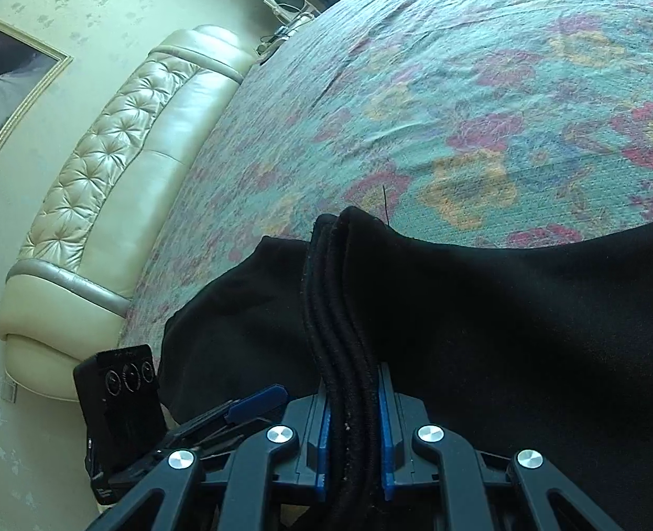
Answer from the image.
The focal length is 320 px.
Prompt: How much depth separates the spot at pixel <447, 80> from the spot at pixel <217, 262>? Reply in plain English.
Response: Depth difference is 254mm.

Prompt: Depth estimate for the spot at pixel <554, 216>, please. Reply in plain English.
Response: Roughly 163mm from the viewpoint.

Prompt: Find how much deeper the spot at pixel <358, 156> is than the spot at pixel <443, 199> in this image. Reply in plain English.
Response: It's 118mm farther away.

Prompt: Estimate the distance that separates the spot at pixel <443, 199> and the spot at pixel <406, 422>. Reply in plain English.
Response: approx 196mm

